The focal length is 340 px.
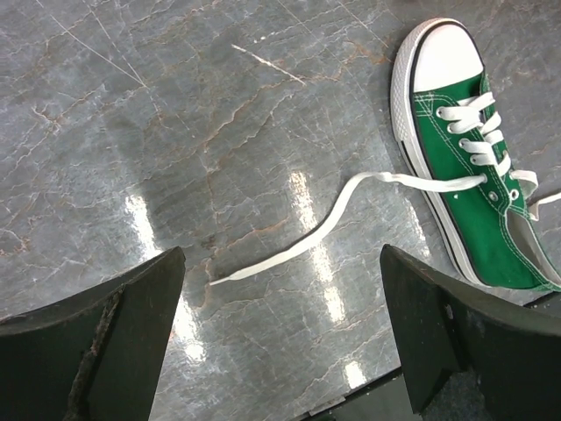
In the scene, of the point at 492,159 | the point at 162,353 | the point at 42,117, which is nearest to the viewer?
the point at 162,353

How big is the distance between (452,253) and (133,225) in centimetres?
29.5

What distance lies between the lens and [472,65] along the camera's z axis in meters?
0.29

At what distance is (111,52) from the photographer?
251mm

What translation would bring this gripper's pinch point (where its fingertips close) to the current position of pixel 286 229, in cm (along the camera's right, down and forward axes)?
(0.2, -0.3, 15.2)

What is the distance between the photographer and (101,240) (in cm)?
26.1

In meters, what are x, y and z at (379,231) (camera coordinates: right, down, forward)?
(0.090, 0.018, 0.328)

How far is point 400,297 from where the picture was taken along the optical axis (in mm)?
125

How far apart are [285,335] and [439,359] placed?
232 millimetres

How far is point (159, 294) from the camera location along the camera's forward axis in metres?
0.12

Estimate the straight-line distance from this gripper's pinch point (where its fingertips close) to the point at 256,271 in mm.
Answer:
153

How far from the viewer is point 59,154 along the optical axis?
24.8 cm

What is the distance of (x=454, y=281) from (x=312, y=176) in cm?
20.5

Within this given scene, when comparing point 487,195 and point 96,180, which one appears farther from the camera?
point 487,195

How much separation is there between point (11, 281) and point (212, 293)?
0.475ft

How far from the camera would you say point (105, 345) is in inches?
3.32

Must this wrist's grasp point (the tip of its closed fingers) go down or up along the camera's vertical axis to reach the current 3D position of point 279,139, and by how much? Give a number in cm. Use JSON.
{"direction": "up", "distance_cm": 7.9}

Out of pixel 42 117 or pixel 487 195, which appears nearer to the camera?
pixel 42 117

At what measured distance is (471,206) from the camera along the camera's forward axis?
308 millimetres

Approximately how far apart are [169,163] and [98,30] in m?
0.11

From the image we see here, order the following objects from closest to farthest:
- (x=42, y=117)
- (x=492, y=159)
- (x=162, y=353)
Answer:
(x=162, y=353) < (x=42, y=117) < (x=492, y=159)

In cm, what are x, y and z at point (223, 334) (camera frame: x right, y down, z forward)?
(-5.3, 10.5, 29.4)

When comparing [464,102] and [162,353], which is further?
[464,102]

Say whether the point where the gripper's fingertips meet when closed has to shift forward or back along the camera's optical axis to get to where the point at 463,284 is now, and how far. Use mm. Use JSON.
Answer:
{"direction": "back", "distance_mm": 48}

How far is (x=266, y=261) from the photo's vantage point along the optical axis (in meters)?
0.30

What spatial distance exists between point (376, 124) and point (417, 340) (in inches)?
9.60

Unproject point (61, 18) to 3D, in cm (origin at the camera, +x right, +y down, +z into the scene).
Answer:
(-15.8, -13.6, 24.0)
